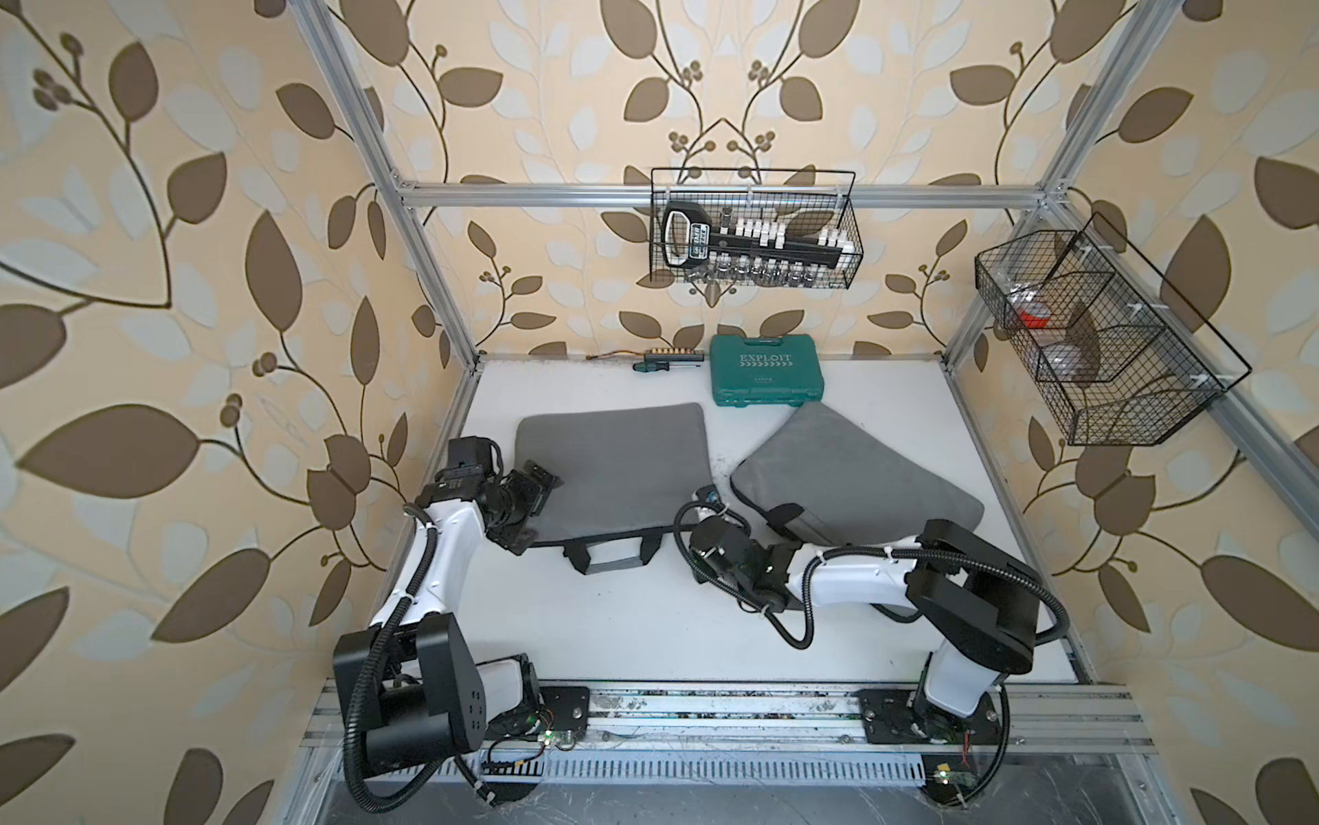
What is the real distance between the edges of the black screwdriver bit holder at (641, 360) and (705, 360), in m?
0.153
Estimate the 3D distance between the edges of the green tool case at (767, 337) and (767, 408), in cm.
20.2
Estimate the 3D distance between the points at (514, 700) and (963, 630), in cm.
52.4
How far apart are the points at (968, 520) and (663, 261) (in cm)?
74.5
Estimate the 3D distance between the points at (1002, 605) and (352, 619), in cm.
94.8
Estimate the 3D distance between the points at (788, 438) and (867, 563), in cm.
52.2
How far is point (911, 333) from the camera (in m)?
1.212
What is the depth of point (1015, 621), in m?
0.457
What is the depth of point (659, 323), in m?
1.197
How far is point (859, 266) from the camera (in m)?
0.864
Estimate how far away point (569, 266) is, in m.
1.074
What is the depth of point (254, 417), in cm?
65.3
